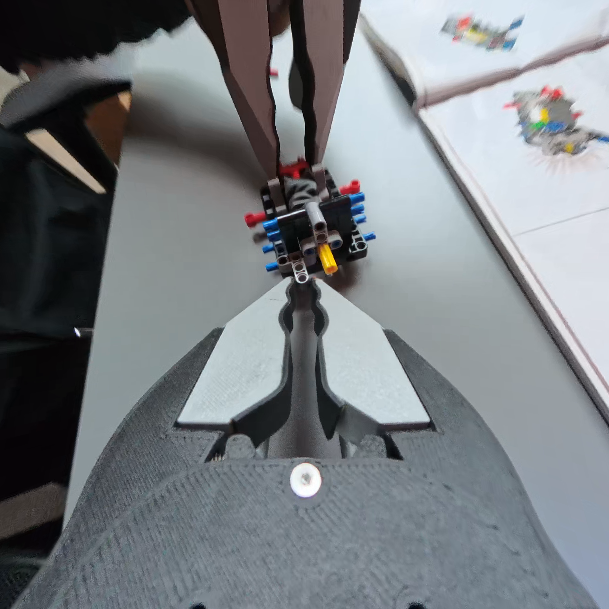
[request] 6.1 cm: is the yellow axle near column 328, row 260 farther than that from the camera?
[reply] yes
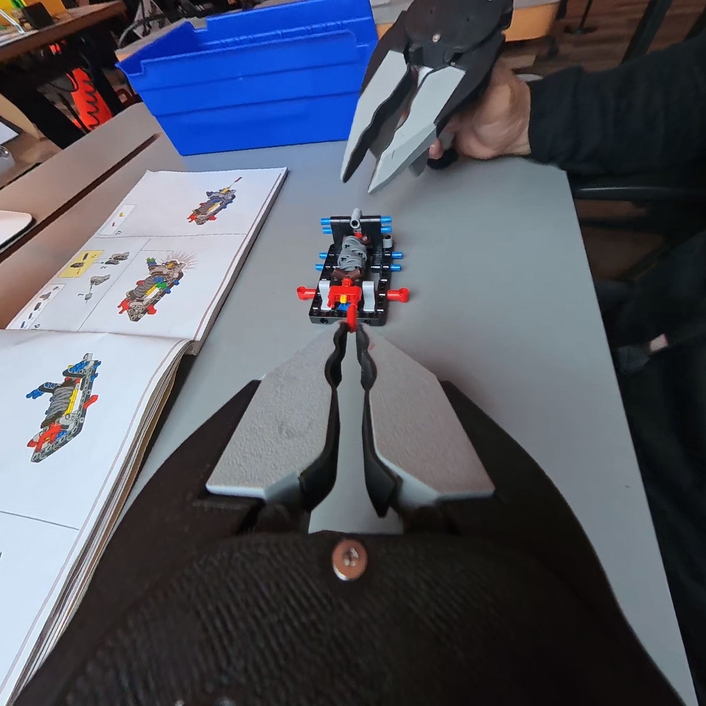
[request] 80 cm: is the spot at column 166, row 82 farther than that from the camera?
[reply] no
